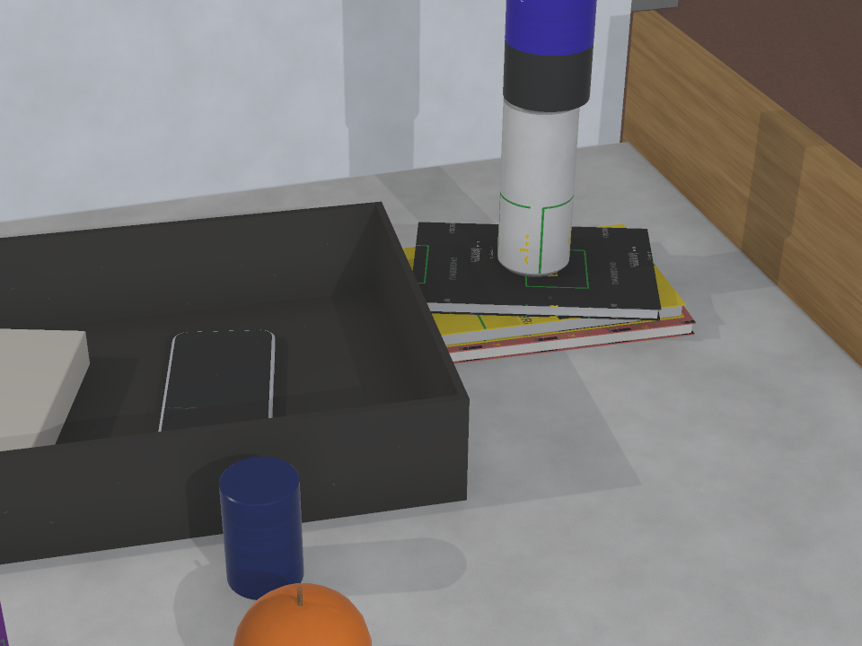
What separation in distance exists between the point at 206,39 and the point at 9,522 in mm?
540

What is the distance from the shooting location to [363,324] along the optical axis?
105.0cm

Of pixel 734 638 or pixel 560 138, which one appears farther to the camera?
pixel 560 138

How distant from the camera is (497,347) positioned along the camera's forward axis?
1.016 metres

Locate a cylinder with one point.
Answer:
[261, 526]

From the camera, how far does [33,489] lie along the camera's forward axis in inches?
31.79

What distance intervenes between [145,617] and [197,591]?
0.033m

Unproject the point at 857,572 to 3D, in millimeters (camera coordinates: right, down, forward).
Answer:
(245, 143, 830)

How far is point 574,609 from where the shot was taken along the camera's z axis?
0.802 meters

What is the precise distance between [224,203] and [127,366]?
10.16 inches

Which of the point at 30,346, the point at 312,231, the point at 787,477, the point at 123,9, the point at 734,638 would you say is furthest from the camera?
the point at 123,9

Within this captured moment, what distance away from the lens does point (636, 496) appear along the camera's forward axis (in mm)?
888

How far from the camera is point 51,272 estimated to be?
3.355ft

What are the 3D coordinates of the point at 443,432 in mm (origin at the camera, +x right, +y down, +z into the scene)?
(7, 65, 852)

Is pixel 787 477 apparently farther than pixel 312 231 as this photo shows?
No

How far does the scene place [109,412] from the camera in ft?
3.128

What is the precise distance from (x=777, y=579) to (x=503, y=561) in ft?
0.512

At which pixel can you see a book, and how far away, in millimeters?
[576, 291], 1037 millimeters

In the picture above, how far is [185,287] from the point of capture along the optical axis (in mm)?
1053
